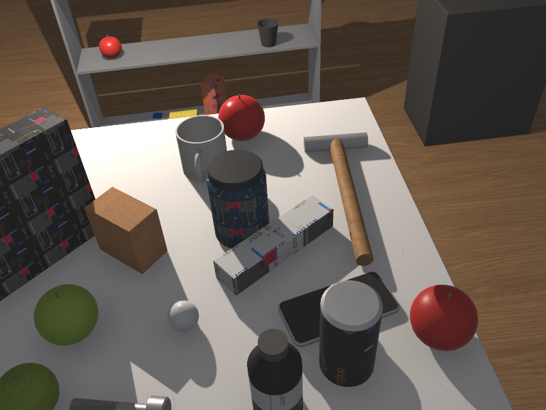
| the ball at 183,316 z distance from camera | 0.69 m |
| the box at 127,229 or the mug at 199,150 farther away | The mug |
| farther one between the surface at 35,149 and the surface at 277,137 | The surface at 277,137 |
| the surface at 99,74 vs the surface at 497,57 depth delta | 0.74 m |
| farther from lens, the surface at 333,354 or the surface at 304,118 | The surface at 304,118 |
